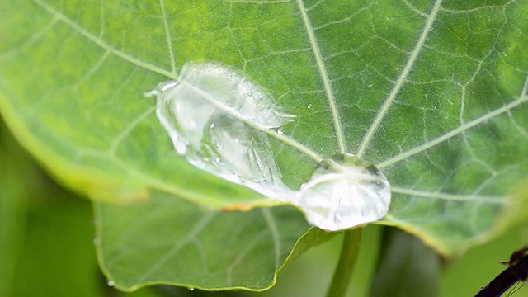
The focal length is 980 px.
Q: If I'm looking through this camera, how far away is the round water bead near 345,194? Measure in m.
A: 0.098 metres
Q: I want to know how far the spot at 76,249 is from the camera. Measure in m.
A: 0.150 metres
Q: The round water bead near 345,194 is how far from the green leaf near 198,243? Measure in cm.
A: 3.0 centimetres
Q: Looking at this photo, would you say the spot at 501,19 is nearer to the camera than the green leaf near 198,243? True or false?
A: True
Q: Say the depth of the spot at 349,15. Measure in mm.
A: 97 millimetres
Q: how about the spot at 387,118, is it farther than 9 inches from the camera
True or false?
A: False
